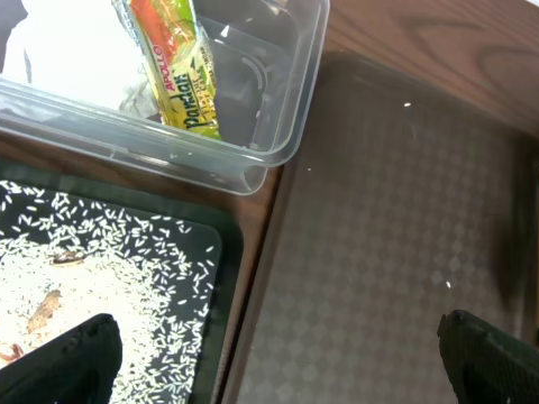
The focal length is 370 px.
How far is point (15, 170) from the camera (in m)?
0.261
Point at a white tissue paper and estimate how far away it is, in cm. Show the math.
Location: (74, 55)
Edges: (13, 28), (144, 65)
Size in pixels = sqrt((144 - 13)^2 + (65 - 28)^2) = 136 px
Real size ≈ 9.7 cm
Distance = focal length * real size / size in pixels = 370 * 9.7 / 136 = 26.4 cm
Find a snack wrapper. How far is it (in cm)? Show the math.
Location: (168, 31)
Edges: (149, 77), (211, 53)
Size in pixels = sqrt((211 - 149)^2 + (77 - 53)^2) = 66 px
Real size ≈ 4.9 cm
Distance = focal length * real size / size in pixels = 370 * 4.9 / 66 = 27.5 cm
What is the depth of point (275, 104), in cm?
31.9
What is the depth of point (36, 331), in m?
0.252
